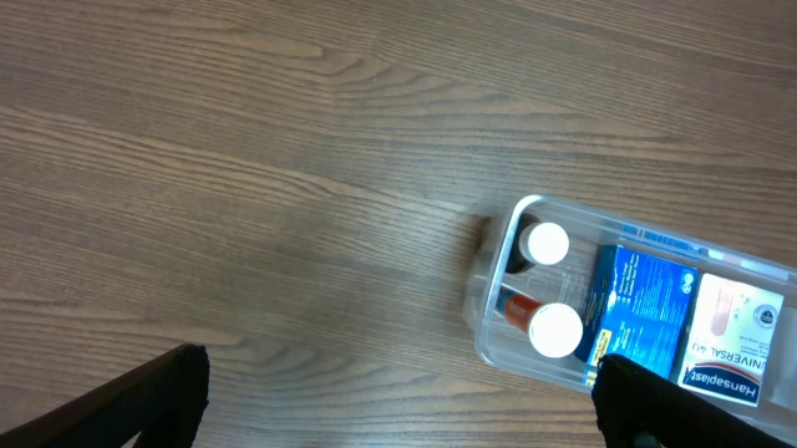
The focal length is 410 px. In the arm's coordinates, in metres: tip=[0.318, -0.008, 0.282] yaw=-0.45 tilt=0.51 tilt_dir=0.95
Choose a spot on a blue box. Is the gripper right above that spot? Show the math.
Blue box: pixel (643, 285)
Where the gripper would land: (369, 274)
Gap right in the image ≈ 0.250 m
Gap up in the image ≈ -0.008 m
Image right, in the arm's axes = (cos(yaw), sin(yaw)) = (cos(-0.45), sin(-0.45)) = (0.900, -0.435)
Image up, in the arm's axes = (-sin(yaw), cos(yaw)) = (0.435, 0.900)
Move = gap right × image right + gap up × image up = 0.250 × (0.900, -0.435) + (-0.008) × (0.435, 0.900) = (0.222, -0.116) m
Goal = tip + move = (0.318, -0.008) + (0.222, -0.116) = (0.540, -0.124) m
Distance to move = √(0.222² + (-0.116)²) = 0.250 m
Lined up (within 0.02 m)? 0.250 ≥ 0.02, so no
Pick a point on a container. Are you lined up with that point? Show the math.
Container: pixel (554, 284)
Where the gripper would land: (369, 274)
Gap right in the image ≈ 0.182 m
Gap up in the image ≈ -0.010 m
Image right, in the arm's axes = (cos(yaw), sin(yaw)) = (cos(-0.45), sin(-0.45)) = (0.900, -0.435)
Image up, in the arm's axes = (-sin(yaw), cos(yaw)) = (0.435, 0.900)
Move = gap right × image right + gap up × image up = 0.182 × (0.900, -0.435) + (-0.010) × (0.435, 0.900) = (0.159, -0.088) m
Goal = tip + move = (0.318, -0.008) + (0.159, -0.088) = (0.477, -0.096) m
Distance to move = √(0.159² + (-0.088)²) = 0.182 m
Lined up (within 0.02 m)? 0.182 ≥ 0.02, so no
